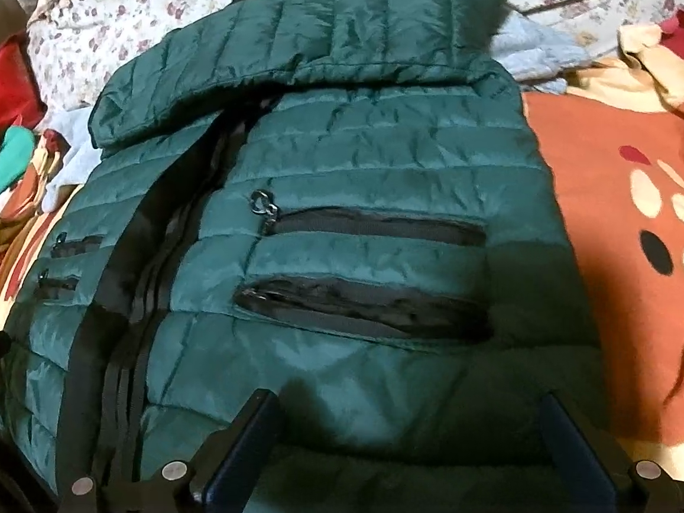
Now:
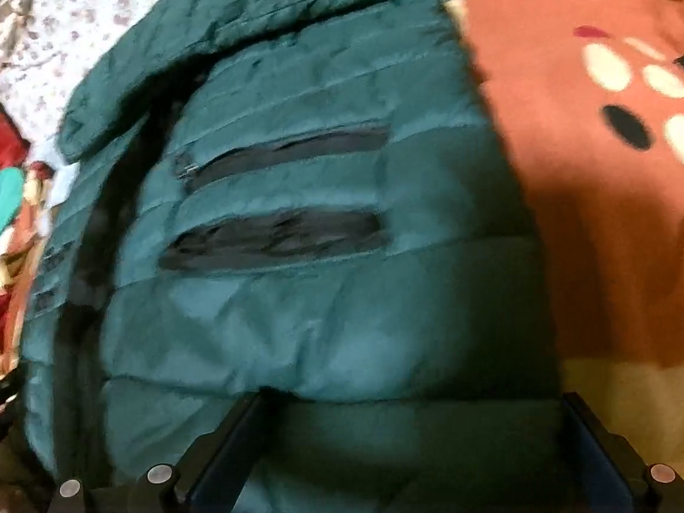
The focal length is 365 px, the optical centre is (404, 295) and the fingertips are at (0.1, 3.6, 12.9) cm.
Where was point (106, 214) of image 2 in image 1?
[150, 221]
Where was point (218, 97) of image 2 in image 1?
[298, 136]
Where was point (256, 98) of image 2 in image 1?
[352, 156]
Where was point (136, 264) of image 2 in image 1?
[203, 292]
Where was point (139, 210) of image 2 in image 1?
[202, 232]
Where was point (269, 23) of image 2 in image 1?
[355, 74]
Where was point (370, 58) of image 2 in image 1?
[468, 150]
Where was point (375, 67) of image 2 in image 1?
[473, 162]
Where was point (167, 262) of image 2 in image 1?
[253, 303]
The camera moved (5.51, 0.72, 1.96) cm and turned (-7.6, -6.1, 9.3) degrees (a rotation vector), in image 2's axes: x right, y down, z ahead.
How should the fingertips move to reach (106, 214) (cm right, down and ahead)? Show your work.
Match in image 1: (150, 221)
Lens distortion: too large to triangulate
Depth ≈ 18.6 cm
Right of the camera ≈ -20.8 cm
Down from the camera ≈ -5.6 cm
Offset = (right, down, depth) - fingertips = (-20.8, -5.6, 18.6) - (0.1, 3.6, 12.9) = (-20.9, -9.2, 5.7) cm
If I closed now, would that point be between the fingertips? no
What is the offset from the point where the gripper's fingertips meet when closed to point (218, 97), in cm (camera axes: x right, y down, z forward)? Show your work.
Match in image 1: (298, 136)
Lens distortion: too large to triangulate
Depth ≈ 19.2 cm
Right of the camera ≈ -12.3 cm
Down from the camera ≈ -13.0 cm
Offset = (right, down, depth) - fingertips = (-12.3, -13.0, 19.2) - (0.1, 3.6, 12.9) = (-12.4, -16.6, 6.3) cm
If I closed now, would that point be between the fingertips? no
